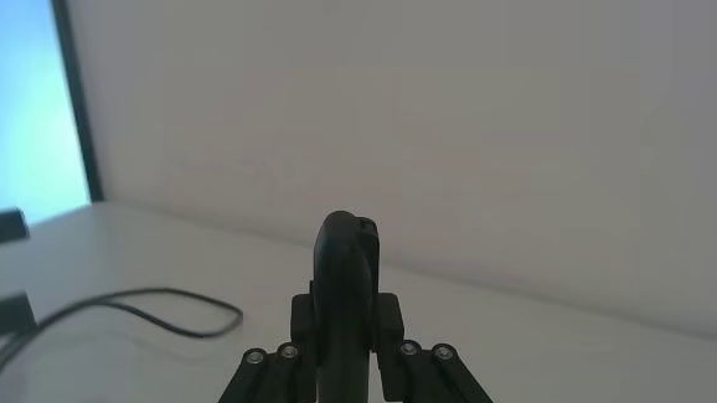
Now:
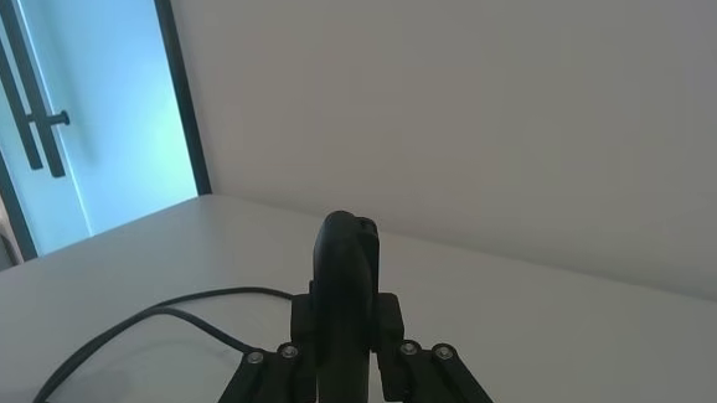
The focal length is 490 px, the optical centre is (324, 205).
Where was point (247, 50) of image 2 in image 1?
[146, 69]
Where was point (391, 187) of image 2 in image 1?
[274, 197]
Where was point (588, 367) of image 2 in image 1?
hidden
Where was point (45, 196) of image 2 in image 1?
out of view
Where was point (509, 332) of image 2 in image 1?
hidden
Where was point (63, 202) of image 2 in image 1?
out of view
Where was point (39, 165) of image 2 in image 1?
out of view
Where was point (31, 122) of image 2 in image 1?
out of view
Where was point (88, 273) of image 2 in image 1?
out of view
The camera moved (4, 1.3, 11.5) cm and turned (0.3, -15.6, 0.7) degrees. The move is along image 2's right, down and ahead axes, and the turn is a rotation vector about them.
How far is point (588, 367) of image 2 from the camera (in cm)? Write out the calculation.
In image 1: hidden, so can't triangulate
Estimated depth ~ 32.6 cm
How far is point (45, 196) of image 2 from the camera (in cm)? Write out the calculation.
In image 1: out of view, so can't triangulate
Estimated depth ~ 136.7 cm
